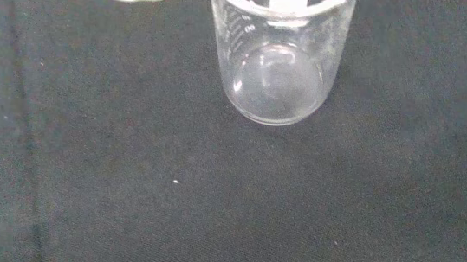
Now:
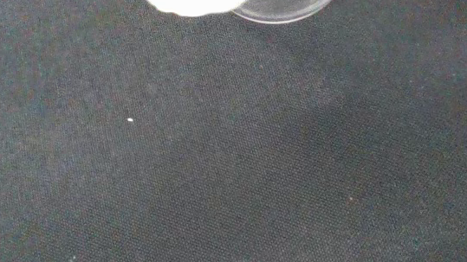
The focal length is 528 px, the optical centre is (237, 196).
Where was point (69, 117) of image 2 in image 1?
[131, 178]
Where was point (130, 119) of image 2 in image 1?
[175, 181]
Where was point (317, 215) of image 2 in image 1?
[311, 254]
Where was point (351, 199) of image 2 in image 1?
[336, 243]
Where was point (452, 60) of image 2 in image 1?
[408, 147]
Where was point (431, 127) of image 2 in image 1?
[393, 193]
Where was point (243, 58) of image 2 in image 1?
[259, 140]
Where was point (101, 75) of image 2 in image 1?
[155, 149]
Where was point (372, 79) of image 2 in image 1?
[351, 158]
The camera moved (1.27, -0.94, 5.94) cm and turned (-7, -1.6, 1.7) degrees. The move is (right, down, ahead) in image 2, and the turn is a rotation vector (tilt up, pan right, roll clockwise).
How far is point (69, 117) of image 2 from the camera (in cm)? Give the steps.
Same point in image 1: (131, 178)
Lens distortion: small
Corrected for the turn = (131, 178) rotated by (7, 1.6, -1.7) degrees = (144, 116)
Shift in x = 144 - 69 = 75 px
Pixels from centre = 144 - 237 = -93 px
Depth = (focal length * move right - pixels from centre * move ahead) / shift = (528 * 1.27 - (-93) * 5.94) / 75 = (670.56 - (-552.42)) / 75 = 1222.98 / 75 = 16.3 cm
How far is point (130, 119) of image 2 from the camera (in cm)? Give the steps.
Same point in image 1: (175, 181)
Lens distortion: small
Corrected for the turn = (175, 181) rotated by (7, 1.6, -1.7) degrees = (188, 118)
Shift in x = 188 - 130 = 58 px
Pixels from centre = 188 - 237 = -49 px
Depth = (focal length * move right - pixels from centre * move ahead) / shift = (528 * 1.27 - (-49) * 5.94) / 58 = (670.56 - (-291.06)) / 58 = 961.62 / 58 = 16.6 cm
